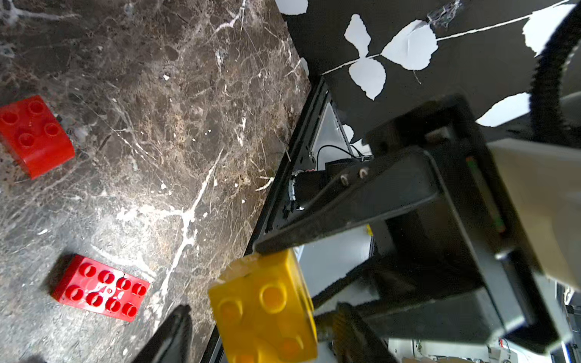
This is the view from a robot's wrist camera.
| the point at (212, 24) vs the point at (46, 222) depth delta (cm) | 16.1 |
